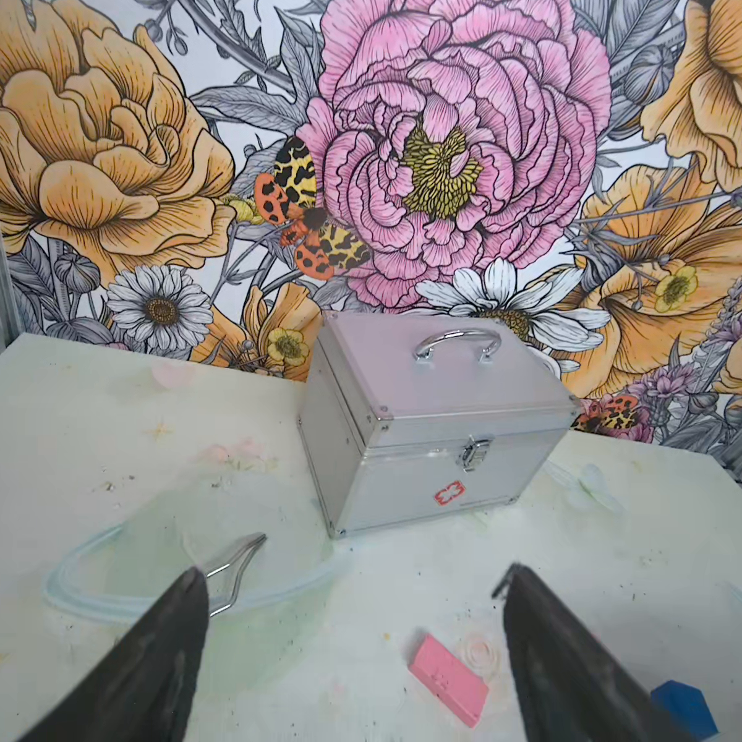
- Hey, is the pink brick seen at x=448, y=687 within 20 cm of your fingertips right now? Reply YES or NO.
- NO
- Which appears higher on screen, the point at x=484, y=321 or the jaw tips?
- the point at x=484, y=321
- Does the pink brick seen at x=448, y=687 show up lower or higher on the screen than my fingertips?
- lower
